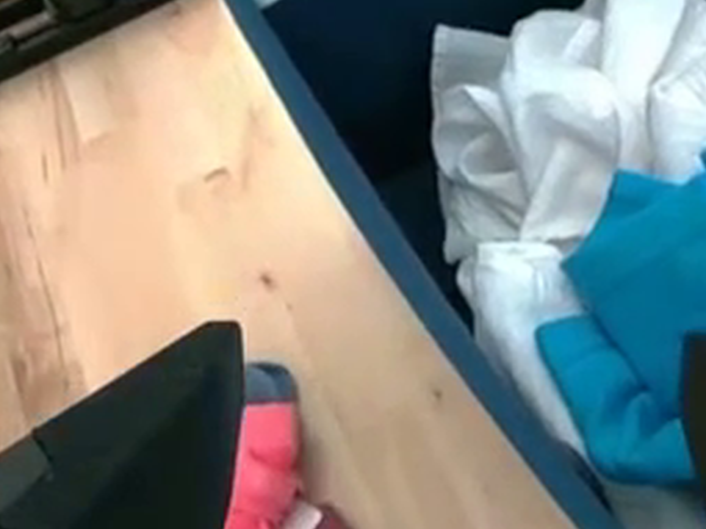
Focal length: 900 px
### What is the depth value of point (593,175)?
41.0 cm.

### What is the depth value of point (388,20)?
48.0 cm.

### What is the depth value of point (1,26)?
72.4 cm.

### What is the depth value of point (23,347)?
59.6 cm.

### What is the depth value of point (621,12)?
43.6 cm.

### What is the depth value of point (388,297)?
55.4 cm.

